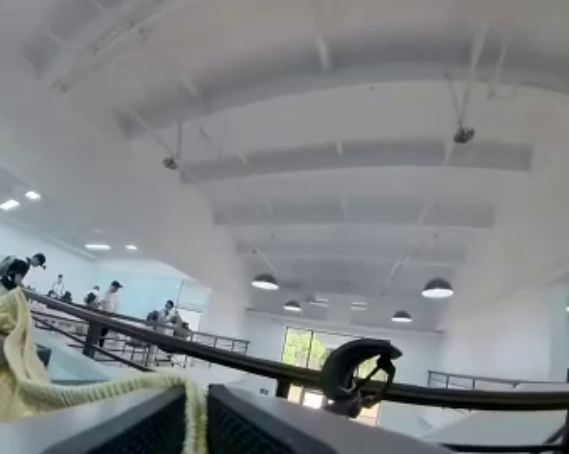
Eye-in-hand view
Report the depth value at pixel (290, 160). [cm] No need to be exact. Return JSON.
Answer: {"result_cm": 426}
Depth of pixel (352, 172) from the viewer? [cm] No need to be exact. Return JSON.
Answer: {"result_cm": 431}
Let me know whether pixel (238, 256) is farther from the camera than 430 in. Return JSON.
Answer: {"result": false}
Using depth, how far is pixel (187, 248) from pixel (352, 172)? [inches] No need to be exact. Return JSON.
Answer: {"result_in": 141}
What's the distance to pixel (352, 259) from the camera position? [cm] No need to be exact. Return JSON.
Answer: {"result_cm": 634}
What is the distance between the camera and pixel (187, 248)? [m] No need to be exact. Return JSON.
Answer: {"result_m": 5.25}
